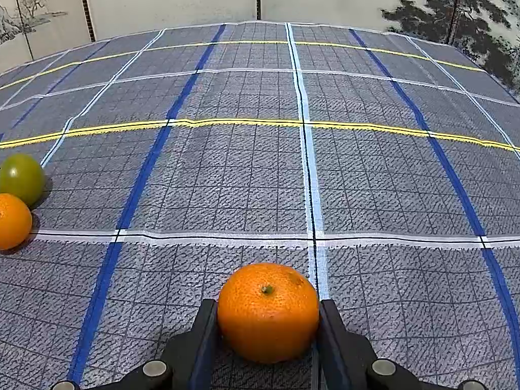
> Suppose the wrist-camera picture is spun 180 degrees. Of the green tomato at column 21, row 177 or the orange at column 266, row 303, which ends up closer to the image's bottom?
the green tomato
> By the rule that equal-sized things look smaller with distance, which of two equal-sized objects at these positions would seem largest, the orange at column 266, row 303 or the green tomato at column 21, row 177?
the orange
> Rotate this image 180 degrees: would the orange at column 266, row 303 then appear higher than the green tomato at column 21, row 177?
yes
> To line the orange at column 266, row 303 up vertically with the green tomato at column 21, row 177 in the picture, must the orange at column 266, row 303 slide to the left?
yes
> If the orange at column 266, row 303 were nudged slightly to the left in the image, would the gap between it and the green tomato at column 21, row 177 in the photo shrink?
yes
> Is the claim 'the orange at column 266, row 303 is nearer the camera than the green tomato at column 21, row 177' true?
yes
